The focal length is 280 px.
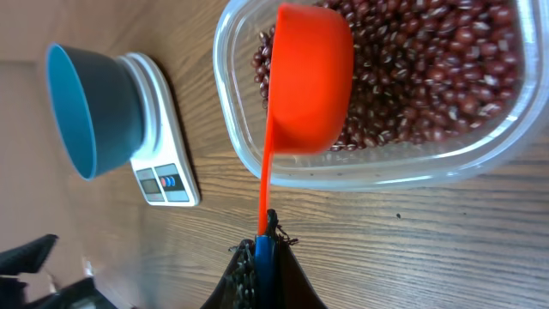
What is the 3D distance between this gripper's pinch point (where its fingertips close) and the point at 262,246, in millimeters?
19

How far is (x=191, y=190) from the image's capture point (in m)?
0.356

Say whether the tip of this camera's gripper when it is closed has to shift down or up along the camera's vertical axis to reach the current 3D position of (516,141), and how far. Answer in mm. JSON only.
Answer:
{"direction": "up", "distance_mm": 39}

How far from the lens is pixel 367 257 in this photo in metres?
0.219

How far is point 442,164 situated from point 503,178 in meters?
0.074

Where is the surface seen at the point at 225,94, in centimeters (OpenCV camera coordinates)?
(-3.1, -3.8, 18.1)

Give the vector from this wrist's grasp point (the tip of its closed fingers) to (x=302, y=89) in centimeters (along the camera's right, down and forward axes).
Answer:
(1.1, -5.8, 0.5)

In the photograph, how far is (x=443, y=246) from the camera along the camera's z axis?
180 mm

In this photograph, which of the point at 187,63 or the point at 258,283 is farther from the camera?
the point at 187,63

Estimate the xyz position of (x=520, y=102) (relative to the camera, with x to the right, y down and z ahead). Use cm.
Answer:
(9.0, -1.9, 10.1)

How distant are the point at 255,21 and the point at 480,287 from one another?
8.46 inches

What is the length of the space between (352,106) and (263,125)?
6.0 cm

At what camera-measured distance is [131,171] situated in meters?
0.522

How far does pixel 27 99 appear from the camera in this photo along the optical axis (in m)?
0.894

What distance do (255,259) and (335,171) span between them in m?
0.083

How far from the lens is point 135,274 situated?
2.096ft

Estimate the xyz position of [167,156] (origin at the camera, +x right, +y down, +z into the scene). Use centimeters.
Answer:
(-13.6, 0.4, 36.3)

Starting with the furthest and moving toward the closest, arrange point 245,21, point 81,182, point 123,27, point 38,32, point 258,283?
1. point 81,182
2. point 38,32
3. point 123,27
4. point 245,21
5. point 258,283

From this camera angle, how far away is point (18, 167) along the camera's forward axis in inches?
34.67

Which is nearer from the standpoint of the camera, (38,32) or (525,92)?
(525,92)

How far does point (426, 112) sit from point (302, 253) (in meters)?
0.181

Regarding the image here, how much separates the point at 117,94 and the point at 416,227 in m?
0.320

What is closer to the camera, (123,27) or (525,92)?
(525,92)

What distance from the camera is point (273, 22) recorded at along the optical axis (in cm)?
17.3

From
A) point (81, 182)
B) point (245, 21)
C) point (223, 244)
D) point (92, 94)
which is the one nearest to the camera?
point (245, 21)

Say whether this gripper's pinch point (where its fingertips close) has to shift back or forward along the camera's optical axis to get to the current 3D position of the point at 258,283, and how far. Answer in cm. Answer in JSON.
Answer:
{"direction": "back", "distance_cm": 2.9}

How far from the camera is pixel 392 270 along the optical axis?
0.680 ft
